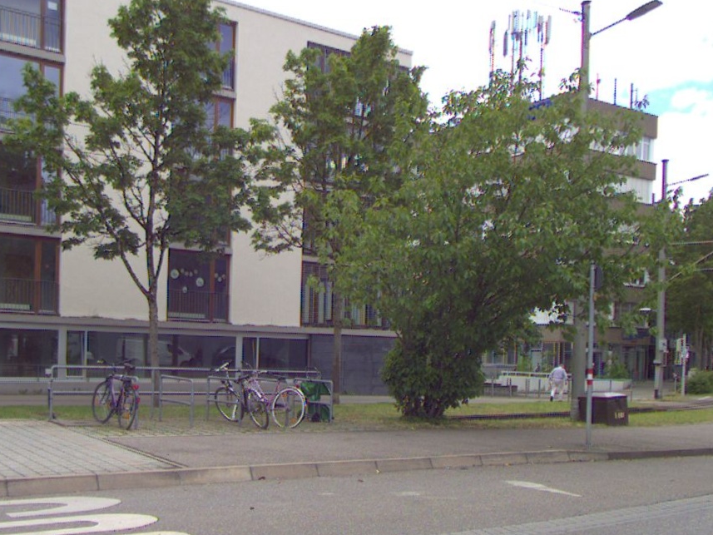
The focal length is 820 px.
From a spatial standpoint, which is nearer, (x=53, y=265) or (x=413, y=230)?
(x=413, y=230)

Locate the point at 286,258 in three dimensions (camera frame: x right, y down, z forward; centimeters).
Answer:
(-268, -36, 3130)

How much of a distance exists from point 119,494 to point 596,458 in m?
8.07

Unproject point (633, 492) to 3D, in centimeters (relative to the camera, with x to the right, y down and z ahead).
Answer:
(326, 261, 1032)

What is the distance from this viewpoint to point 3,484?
766cm

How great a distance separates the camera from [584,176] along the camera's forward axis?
15.6 metres

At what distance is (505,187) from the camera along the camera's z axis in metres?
15.1

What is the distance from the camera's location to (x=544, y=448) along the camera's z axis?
13254mm

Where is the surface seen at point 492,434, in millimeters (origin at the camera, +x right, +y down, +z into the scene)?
(2219, 2678, 14006)

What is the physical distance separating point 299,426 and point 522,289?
4.86m

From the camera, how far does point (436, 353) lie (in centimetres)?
1662

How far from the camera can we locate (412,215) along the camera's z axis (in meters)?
14.9

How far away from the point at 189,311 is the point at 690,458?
60.3ft

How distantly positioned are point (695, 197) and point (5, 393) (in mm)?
51453

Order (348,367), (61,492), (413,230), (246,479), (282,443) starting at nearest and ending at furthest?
(61,492)
(246,479)
(282,443)
(413,230)
(348,367)

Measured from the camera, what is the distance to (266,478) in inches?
368

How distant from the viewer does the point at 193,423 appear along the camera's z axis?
13302 mm

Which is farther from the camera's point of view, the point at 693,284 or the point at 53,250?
the point at 693,284

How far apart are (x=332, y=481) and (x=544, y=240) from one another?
6.58 metres

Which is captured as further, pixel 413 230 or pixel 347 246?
pixel 347 246

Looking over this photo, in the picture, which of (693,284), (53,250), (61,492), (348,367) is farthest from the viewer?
(693,284)

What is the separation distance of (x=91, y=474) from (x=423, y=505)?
351cm

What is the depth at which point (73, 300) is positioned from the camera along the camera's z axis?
83.8ft
